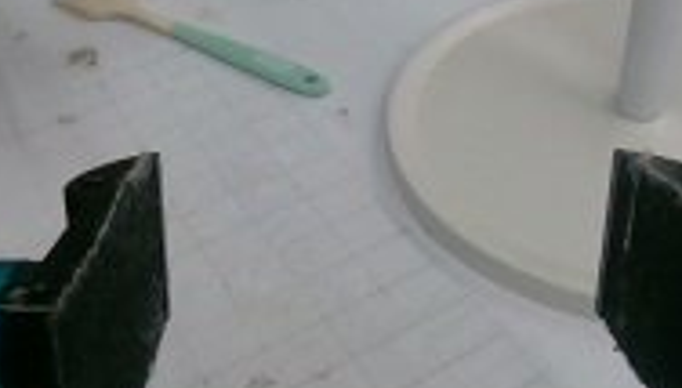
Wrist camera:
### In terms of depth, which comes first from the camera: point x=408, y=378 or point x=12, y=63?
Point x=408, y=378.

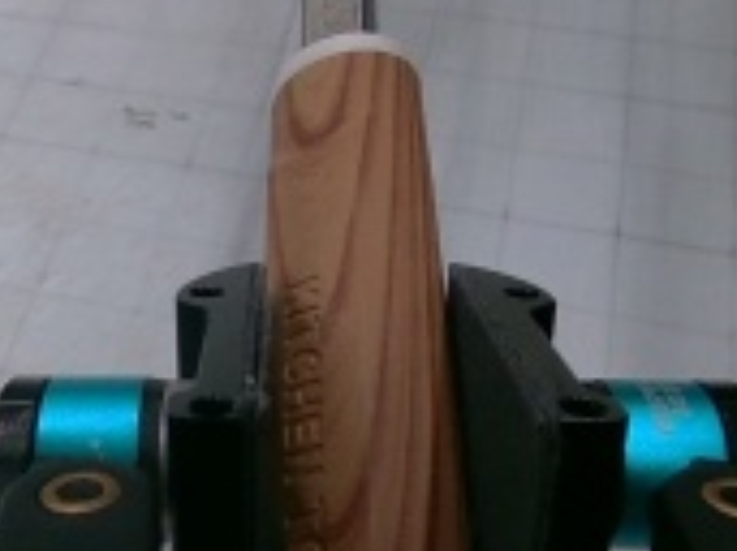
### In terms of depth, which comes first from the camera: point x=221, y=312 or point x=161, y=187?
Point x=221, y=312.

